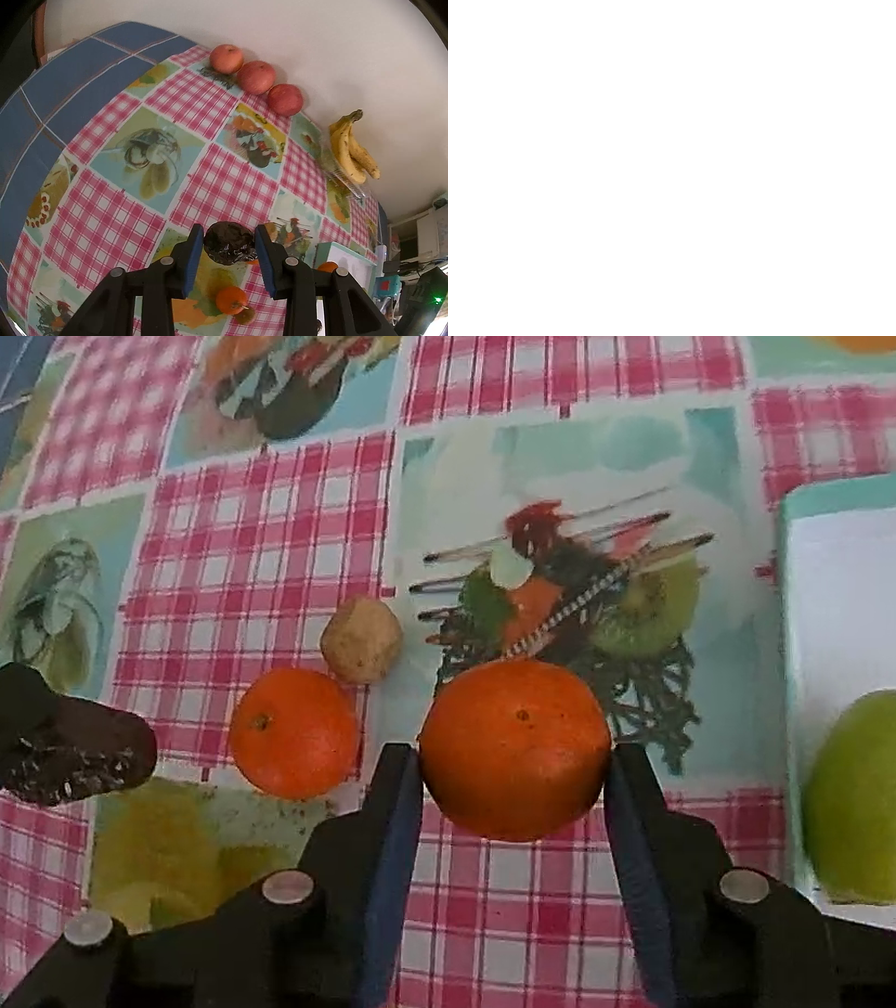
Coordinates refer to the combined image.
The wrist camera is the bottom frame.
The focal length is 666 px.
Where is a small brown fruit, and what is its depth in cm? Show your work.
Location: (360, 641)
Endpoints: (337, 678), (388, 601)
Size in pixels = √((388 − 337)² + (678 − 601)²) = 92 px
Physical size ≈ 2.7 cm
Distance = focal length × physical size ÷ size in pixels = 666 × 2.7 ÷ 92 = 19.5 cm
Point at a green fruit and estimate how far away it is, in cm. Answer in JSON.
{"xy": [885, 797], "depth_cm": 12.1}
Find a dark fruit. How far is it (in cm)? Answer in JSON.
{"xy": [93, 754], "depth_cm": 14.0}
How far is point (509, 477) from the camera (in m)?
0.218
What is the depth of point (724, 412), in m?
0.203
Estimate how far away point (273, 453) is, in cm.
25.4
